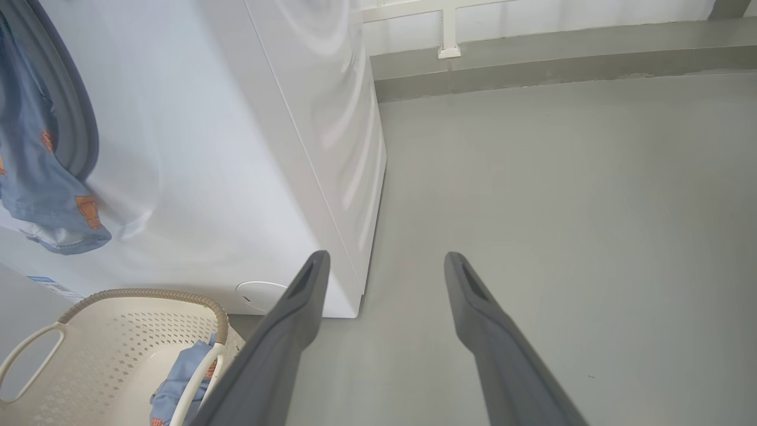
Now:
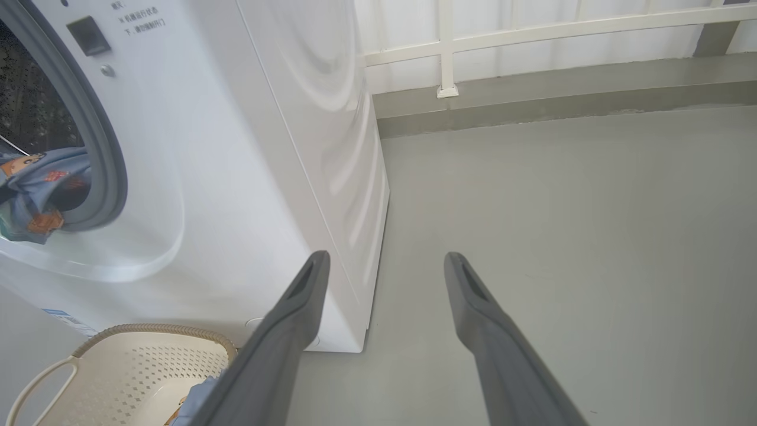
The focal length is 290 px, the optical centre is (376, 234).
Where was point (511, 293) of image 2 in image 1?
[511, 260]
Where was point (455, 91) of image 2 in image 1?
[457, 51]
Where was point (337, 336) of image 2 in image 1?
[333, 302]
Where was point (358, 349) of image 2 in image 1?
[354, 314]
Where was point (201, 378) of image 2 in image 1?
[192, 344]
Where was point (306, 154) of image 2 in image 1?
[293, 99]
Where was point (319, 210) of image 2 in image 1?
[309, 164]
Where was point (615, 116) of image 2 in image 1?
[624, 81]
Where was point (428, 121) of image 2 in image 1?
[428, 84]
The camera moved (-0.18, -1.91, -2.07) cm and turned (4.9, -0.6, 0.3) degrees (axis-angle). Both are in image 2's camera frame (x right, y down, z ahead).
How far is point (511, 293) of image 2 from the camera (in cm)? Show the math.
Same point in image 1: (511, 260)
Lens distortion: small
Without the rotation = (511, 260) rotated by (-4.9, 0.6, -0.3) degrees = (516, 285)
Shift in y = 285 - 293 = -8 px, too small to triangulate
Estimated depth ~ 51.1 cm
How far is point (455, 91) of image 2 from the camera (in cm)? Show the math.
Same point in image 1: (457, 51)
Lens distortion: small
Without the rotation = (457, 51) rotated by (-4.9, 0.6, -0.3) degrees = (455, 83)
Shift in y = 83 - 91 = -8 px, too small to triangulate
Estimated depth ~ 104.8 cm
